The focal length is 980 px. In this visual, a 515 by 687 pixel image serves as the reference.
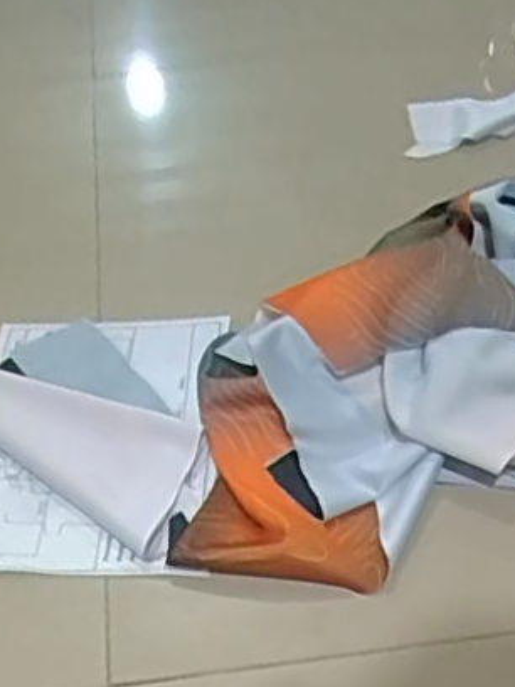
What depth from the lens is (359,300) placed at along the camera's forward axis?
0.633 metres

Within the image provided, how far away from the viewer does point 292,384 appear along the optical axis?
1.987 ft

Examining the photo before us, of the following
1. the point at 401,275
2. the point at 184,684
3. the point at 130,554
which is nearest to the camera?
the point at 184,684

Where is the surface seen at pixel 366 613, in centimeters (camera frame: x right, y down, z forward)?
(5.9, 14.7, 52.3)

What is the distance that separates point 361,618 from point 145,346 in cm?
24.9

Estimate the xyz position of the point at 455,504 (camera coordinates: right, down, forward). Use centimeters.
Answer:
(11.7, 9.5, 57.5)

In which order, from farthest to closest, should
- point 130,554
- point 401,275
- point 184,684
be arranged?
point 401,275 > point 130,554 > point 184,684

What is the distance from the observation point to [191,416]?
61.6 centimetres

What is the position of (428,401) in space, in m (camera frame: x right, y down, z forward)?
(0.102, 0.035, 0.586)

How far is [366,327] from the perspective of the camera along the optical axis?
62.4 centimetres

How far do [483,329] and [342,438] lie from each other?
0.107 metres

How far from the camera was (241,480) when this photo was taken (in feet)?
1.916

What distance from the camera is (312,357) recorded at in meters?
0.620

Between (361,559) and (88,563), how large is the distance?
157mm

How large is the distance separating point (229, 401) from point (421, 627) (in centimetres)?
18.2

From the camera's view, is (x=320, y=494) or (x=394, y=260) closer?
(x=320, y=494)

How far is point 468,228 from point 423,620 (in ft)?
0.892

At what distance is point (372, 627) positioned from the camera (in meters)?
0.516

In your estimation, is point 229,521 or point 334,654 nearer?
point 334,654

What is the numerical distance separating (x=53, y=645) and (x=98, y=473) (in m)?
0.113

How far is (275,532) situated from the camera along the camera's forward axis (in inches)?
21.37

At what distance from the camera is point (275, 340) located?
61.5 cm

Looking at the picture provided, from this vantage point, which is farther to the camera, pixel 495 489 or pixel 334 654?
pixel 495 489
